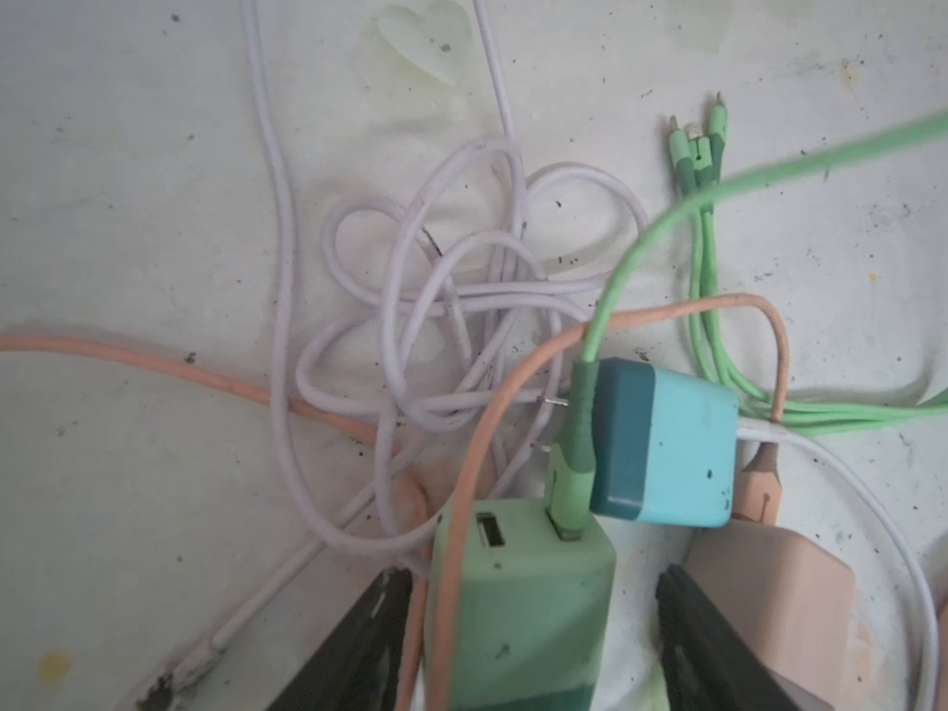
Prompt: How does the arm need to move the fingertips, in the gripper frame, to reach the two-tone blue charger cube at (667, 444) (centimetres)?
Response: 3.9 to the right, 1.0 up, 3.6 forward

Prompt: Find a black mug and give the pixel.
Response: black mug not found

